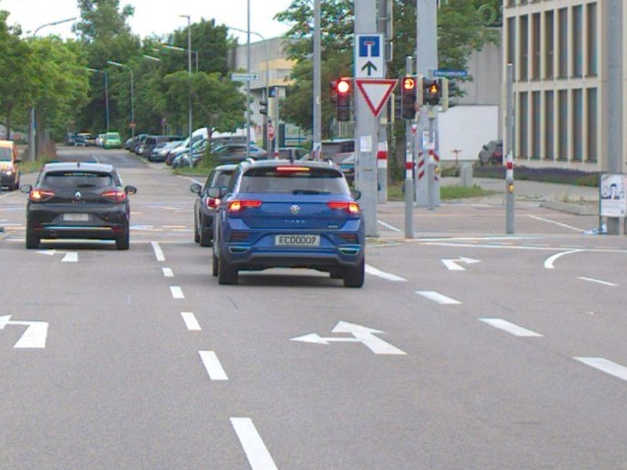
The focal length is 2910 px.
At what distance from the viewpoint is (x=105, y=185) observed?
47.5m

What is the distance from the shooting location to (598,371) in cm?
2147

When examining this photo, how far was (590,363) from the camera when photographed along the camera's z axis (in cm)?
2261

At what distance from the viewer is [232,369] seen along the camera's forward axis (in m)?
20.7
